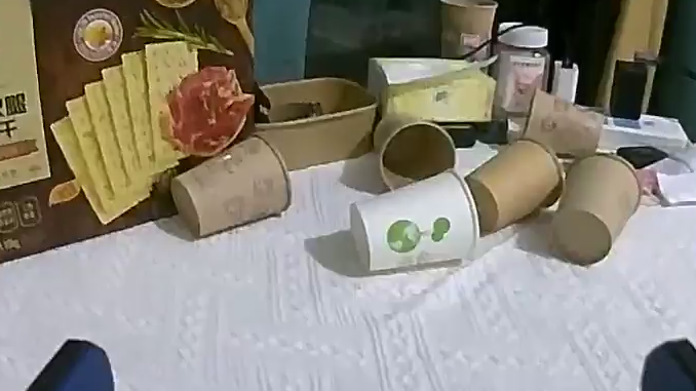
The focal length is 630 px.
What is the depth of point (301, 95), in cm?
72.3
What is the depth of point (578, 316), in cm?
43.4
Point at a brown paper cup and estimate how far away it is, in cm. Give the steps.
Position in the image: (241, 187)
Endpoints: (177, 208), (284, 167)
Size in pixels = √((284 − 177)² + (208 − 167)²) = 115 px
True size ≈ 9.6 cm
Depth = focal length × true size ÷ size in pixels = 630 × 9.6 ÷ 115 = 52.6 cm
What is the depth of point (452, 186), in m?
0.472
